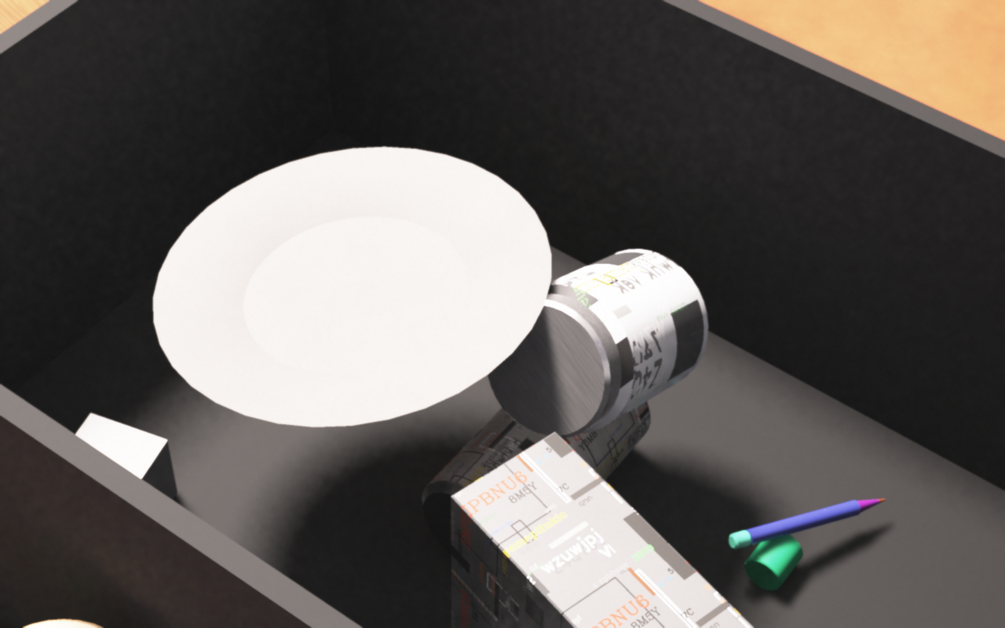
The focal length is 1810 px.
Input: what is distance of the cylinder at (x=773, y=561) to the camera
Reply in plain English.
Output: It's about 92.6 centimeters away.
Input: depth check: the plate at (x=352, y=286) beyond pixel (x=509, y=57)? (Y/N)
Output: N
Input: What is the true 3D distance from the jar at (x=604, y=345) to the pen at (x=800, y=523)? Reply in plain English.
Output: approx 17.4 centimeters
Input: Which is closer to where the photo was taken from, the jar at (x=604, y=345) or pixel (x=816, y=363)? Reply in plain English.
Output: Looks like the jar at (x=604, y=345).
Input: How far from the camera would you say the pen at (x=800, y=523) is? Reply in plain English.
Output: About 93.4 centimeters from the camera.
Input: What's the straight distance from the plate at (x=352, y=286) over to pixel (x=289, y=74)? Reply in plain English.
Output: About 26.4 centimeters.
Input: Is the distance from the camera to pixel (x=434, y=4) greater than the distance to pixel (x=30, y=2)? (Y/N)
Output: N
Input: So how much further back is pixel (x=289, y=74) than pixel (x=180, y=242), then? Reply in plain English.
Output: About 20.3 centimeters further away.
